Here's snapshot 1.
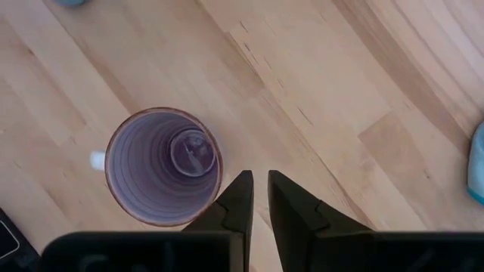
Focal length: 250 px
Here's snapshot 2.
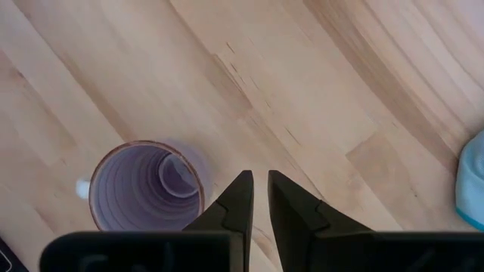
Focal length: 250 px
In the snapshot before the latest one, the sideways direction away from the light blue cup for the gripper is left.
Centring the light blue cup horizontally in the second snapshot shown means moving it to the left.
